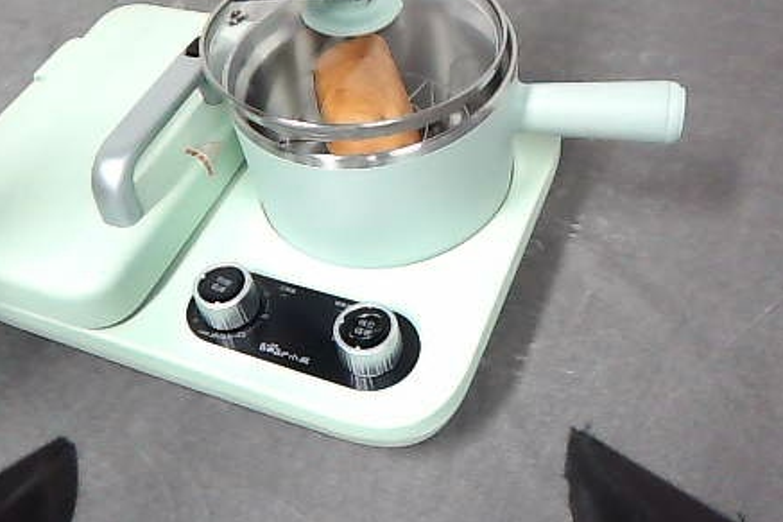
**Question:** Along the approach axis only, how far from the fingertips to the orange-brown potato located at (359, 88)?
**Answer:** Approx. 31.6 cm.

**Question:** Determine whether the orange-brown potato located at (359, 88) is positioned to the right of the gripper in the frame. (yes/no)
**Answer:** Yes.

